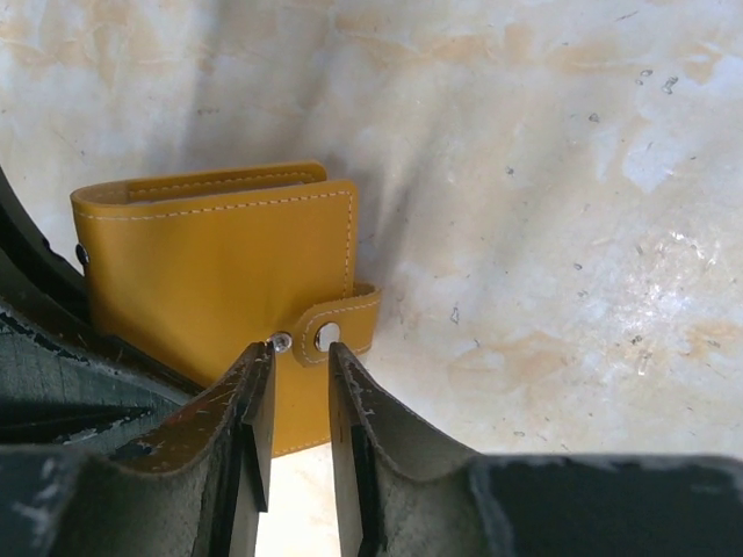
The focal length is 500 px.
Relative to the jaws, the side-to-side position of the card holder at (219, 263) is 21 millimeters left.
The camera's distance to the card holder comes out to 136 millimeters.
